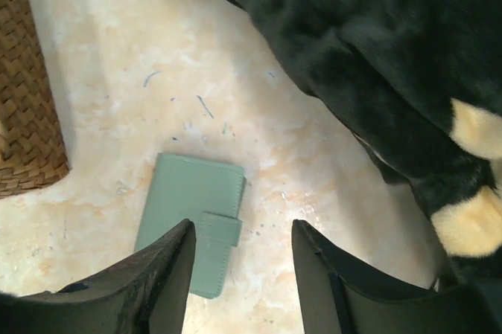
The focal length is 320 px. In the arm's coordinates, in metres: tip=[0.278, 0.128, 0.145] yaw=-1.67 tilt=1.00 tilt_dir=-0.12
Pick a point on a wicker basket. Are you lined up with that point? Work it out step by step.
Wicker basket: pixel (1, 158)
Where the gripper would land, going straight down: (240, 224)
Offset right in the image ≈ -0.148 m
Offset up in the image ≈ 0.040 m
Image right, in the arm's axes = (cos(yaw), sin(yaw)) = (cos(-1.67), sin(-1.67)) = (-0.099, -0.995)
Image up, in the arm's axes = (-sin(yaw), cos(yaw)) = (0.995, -0.099)
Move = offset right × image right + offset up × image up = -0.148 × (-0.099, -0.995) + 0.040 × (0.995, -0.099) = (0.054, 0.143) m
Goal = tip + move = (0.278, 0.128) + (0.054, 0.143) = (0.332, 0.271) m
Length of the move = √(0.054² + 0.143²) = 0.153 m
Lined up (within 0.02 m)? 0.153 ≥ 0.02, so no
